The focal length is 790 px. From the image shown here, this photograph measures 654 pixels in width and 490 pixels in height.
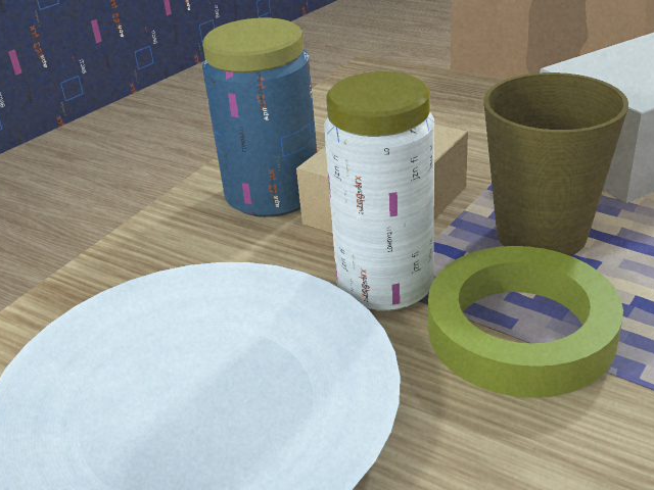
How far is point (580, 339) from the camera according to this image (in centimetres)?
43.8

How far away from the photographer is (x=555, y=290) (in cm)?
49.9

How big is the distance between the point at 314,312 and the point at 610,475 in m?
0.192

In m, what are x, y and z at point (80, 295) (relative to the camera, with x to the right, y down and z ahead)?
(-0.171, 0.035, 0.546)

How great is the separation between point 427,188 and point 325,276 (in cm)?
11.4

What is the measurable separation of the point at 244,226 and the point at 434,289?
0.181 m

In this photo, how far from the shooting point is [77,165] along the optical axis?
257.5cm

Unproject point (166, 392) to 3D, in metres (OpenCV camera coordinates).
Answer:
(-0.093, 0.085, 0.457)

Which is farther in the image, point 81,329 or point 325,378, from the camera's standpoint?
point 81,329

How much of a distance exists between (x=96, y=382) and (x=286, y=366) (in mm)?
113

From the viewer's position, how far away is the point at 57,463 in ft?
1.355

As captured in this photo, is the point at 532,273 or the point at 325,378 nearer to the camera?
the point at 325,378

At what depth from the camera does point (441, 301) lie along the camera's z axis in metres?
0.474

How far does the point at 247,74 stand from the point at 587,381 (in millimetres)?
296

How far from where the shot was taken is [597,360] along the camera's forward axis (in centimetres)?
43.4

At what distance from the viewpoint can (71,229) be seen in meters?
2.259

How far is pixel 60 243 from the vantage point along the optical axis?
86.66 inches

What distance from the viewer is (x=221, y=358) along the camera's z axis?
1.565 feet

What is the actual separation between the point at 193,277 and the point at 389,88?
0.596ft

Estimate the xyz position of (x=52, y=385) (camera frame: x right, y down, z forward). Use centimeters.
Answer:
(-15.9, 8.1, 45.8)
